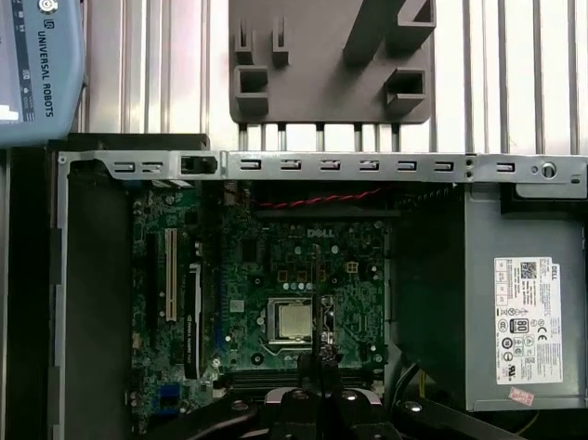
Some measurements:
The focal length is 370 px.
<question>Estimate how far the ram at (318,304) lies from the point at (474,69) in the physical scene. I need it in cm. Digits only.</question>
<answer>29.9</answer>
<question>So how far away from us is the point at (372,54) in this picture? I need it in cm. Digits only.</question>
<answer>36.6</answer>
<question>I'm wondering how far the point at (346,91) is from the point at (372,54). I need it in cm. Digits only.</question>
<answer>4.3</answer>
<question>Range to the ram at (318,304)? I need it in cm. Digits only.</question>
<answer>35.4</answer>
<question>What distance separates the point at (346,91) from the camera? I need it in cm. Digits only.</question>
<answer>37.8</answer>
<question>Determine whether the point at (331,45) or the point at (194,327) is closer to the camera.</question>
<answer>point at (194,327)</answer>
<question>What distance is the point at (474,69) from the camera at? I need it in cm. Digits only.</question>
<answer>39.2</answer>
